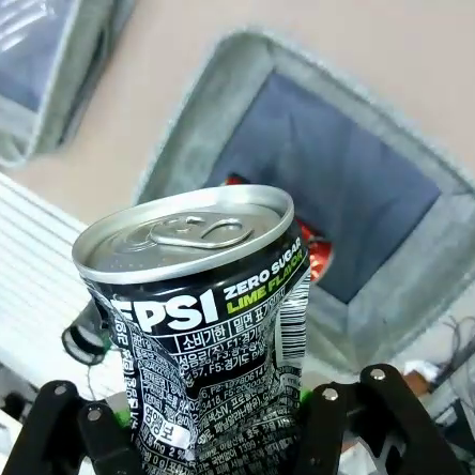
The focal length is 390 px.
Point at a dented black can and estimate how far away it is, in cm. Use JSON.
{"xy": [200, 330], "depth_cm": 9.8}
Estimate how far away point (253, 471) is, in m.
0.11
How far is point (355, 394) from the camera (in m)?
0.11
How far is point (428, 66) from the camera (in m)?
0.30
